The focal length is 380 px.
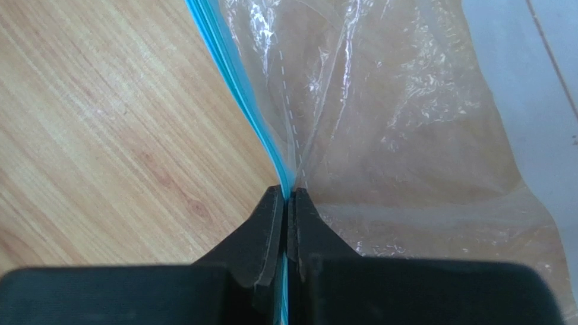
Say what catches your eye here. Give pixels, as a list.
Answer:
- clear zip-top bag (408,74)

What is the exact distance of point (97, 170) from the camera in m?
0.15

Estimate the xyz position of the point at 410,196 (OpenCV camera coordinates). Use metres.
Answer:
(0.047, 0.013, 0.150)

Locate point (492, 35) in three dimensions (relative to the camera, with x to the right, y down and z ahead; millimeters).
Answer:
(73, -46, 136)

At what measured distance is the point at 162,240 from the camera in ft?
0.52

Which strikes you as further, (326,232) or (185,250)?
(185,250)

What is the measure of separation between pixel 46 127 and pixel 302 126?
0.336 feet

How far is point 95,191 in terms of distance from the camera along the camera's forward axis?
15.6 centimetres

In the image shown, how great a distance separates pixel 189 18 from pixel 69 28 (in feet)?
0.15

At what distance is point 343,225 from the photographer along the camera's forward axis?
0.506 ft

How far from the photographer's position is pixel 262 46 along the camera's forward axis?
14.0 cm

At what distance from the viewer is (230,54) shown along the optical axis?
13.8 cm

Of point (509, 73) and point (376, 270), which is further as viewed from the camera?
point (509, 73)

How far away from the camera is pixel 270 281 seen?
0.07 m

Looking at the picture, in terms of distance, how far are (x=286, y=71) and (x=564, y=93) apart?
0.10m

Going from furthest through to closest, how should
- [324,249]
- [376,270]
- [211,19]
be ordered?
[211,19], [324,249], [376,270]

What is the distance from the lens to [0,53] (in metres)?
0.14

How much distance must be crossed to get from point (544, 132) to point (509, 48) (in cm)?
3.4
